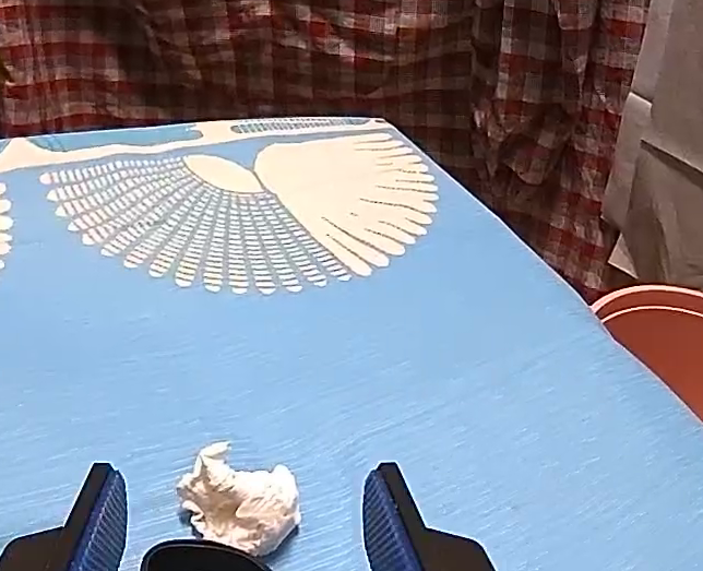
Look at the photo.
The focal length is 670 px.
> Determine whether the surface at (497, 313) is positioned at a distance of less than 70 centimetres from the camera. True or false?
true
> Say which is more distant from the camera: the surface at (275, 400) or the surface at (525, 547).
the surface at (275, 400)
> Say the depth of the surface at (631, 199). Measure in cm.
about 62.3 centimetres
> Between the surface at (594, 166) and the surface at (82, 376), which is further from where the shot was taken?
the surface at (594, 166)
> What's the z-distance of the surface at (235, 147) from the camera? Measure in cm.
about 47.1 centimetres
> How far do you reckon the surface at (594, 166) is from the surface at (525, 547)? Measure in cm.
about 51.3 centimetres
